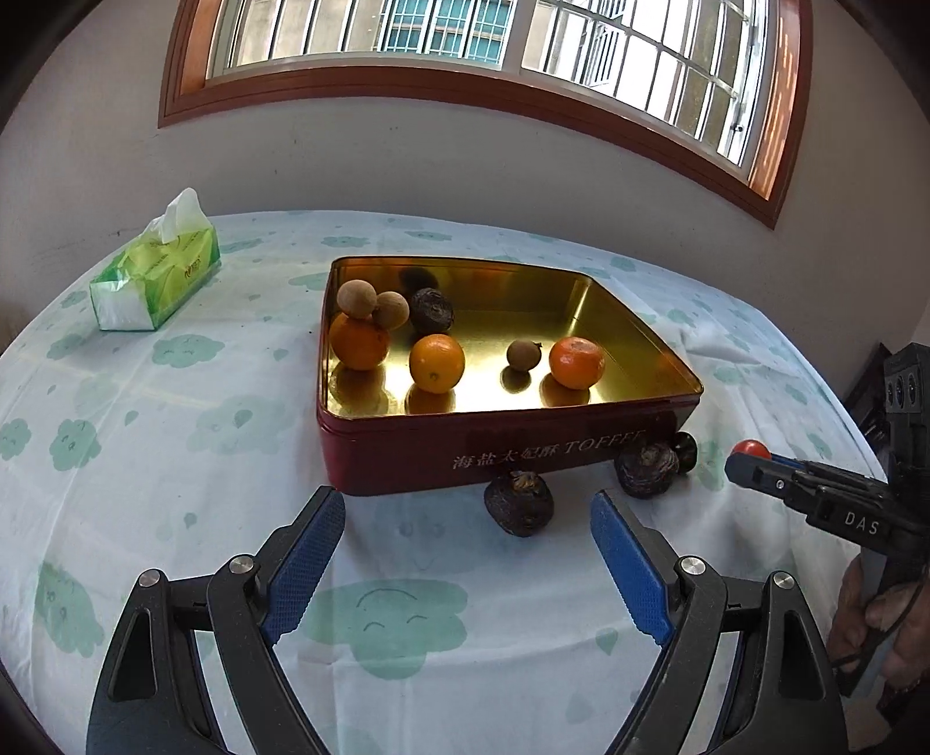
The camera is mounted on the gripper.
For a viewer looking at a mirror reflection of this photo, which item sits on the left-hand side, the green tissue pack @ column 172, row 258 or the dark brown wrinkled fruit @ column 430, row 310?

the dark brown wrinkled fruit

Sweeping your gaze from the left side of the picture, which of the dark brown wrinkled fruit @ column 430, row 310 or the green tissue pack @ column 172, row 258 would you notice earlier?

the green tissue pack

